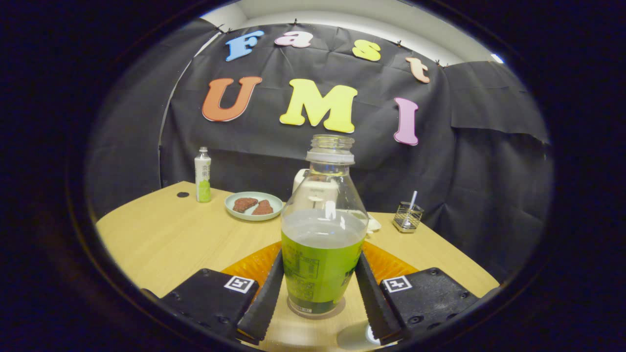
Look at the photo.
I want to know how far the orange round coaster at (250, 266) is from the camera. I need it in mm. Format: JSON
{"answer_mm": 92}
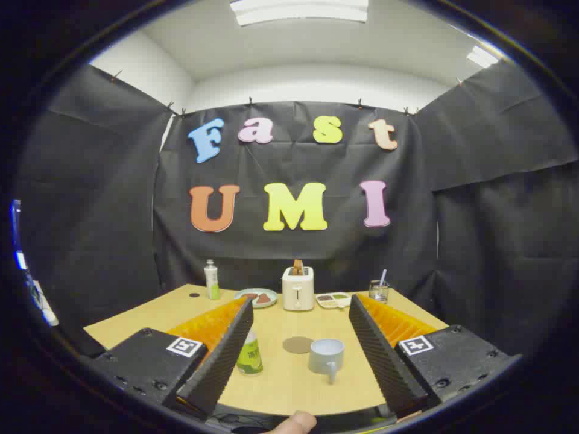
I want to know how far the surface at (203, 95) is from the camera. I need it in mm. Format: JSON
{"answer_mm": 1188}
